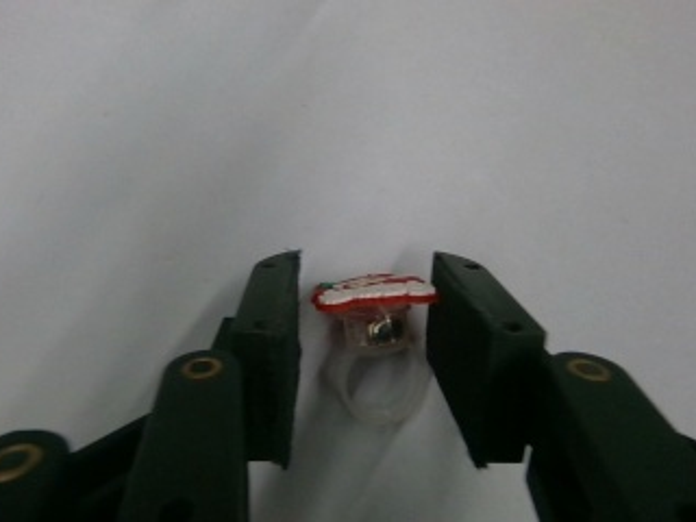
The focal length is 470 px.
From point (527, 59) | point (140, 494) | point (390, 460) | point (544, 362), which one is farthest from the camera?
point (527, 59)

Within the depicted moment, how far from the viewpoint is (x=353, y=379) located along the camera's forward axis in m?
0.12

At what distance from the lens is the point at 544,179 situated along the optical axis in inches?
5.24

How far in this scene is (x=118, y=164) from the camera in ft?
0.40

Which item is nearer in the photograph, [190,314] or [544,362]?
[544,362]

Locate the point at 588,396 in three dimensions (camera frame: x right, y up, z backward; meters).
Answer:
(0.032, -0.018, -0.064)

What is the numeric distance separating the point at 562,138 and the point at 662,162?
3.0 cm

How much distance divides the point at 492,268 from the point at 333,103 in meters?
0.06

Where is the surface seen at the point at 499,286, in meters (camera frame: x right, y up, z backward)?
(0.027, -0.004, -0.086)

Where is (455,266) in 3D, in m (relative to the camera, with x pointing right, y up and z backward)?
(0.020, -0.001, -0.091)

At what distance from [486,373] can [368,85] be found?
0.299 feet

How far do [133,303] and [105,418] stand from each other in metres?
0.03

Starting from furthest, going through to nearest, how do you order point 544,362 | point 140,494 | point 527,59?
point 527,59 → point 544,362 → point 140,494

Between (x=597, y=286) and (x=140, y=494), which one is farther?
(x=597, y=286)

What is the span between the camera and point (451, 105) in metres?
0.14

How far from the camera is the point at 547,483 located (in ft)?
0.22

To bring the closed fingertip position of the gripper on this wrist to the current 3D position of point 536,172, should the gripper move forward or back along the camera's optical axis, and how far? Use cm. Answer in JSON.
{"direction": "forward", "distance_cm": 1.9}

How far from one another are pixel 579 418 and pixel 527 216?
8.0 cm

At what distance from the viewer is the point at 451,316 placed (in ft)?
0.28

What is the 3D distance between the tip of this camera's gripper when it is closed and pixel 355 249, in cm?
1.4

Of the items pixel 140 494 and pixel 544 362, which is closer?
pixel 140 494

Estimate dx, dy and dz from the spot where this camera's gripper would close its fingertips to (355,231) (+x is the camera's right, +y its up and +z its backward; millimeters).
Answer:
(-2, 15, -10)

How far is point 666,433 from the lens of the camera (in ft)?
0.19

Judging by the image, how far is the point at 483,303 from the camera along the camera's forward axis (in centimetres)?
7.9

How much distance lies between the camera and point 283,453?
0.251 feet

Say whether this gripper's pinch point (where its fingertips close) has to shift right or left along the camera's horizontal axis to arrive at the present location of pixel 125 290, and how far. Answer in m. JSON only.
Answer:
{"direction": "left", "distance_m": 0.059}

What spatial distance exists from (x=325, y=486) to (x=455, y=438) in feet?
0.11
